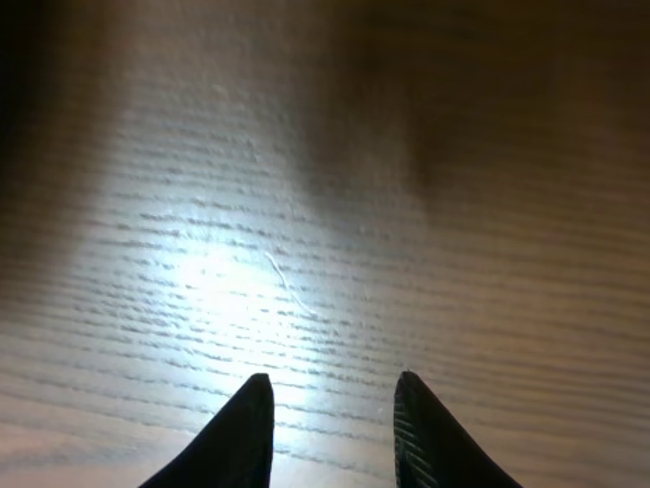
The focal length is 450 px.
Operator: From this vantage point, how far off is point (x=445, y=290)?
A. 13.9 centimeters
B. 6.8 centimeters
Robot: A
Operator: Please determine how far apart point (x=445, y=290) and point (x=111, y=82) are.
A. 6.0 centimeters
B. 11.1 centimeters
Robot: B
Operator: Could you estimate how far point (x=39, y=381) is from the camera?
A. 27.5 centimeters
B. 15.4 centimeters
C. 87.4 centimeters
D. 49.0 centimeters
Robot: B
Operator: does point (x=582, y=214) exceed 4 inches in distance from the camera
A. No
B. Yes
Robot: B
